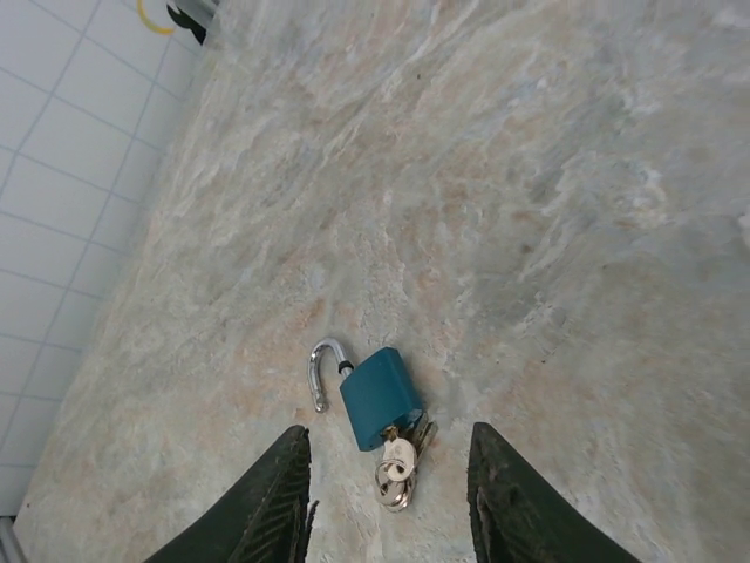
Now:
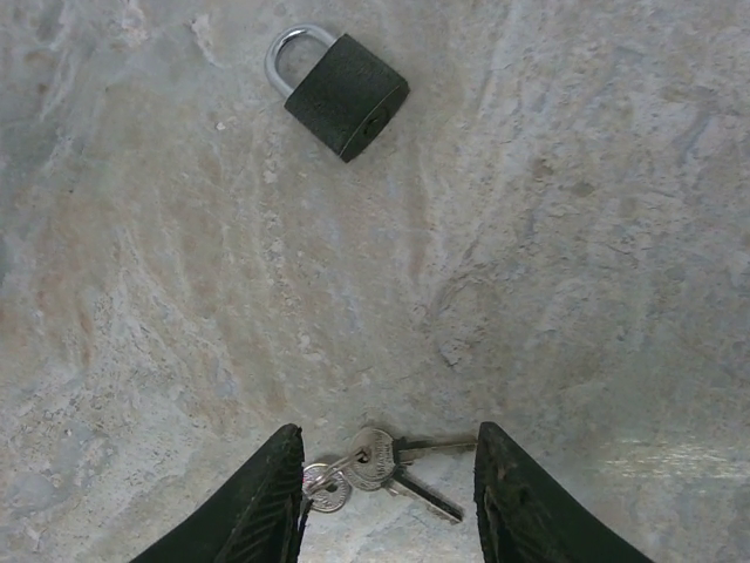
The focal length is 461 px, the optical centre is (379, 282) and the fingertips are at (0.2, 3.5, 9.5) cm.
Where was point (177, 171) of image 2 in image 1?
[694, 385]
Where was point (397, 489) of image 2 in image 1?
out of view
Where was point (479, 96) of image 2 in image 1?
out of view
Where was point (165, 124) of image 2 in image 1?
[682, 326]
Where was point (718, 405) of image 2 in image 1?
out of view
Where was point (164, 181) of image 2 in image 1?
[672, 391]
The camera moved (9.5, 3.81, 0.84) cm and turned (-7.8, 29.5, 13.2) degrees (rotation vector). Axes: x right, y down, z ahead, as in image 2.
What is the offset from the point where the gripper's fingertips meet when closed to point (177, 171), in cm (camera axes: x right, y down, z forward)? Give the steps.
Same point in image 1: (694, 385)
Lens distortion: small
Corrected for the turn = (694, 385) rotated by (7.8, -29.5, -13.2) degrees = (423, 272)
Shift in x = 423 - 177 = 246 px
Pixels from centre = 423 - 379 = 44 px
Depth = (focal length * move right - pixels from centre * move ahead) / shift = (461 * 9.5 - 44 * 0.84) / 246 = (4379.5 - 36.96) / 246 = 4342.54 / 246 = 17.7 cm
Right of the camera = (x - centre x) * depth / focal length = (177 - 379) * 17.7 / 461 = -7.8 cm
Down from the camera = (y - centre y) * depth / focal length = (171 - 282) * 17.7 / 461 = -4.3 cm
Offset = (right, down, depth) - fingertips = (-7.8, -4.3, 17.7) - (0.2, 3.5, 9.5) = (-8.0, -7.8, 8.2) cm
Between the fingers? no
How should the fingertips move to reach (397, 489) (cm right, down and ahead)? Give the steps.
Same point in image 1: out of view, so can't triangulate
Estimated depth ~ 13.9 cm
Right of the camera = (x - centre x) * depth / focal length = (397 - 379) * 13.9 / 461 = 0.5 cm
Down from the camera = (y - centre y) * depth / focal length = (489 - 282) * 13.9 / 461 = 6.2 cm
Offset = (right, down, depth) - fingertips = (0.5, 6.2, 13.9) - (0.2, 3.5, 9.5) = (0.3, 2.7, 4.4) cm
Between the fingers? no
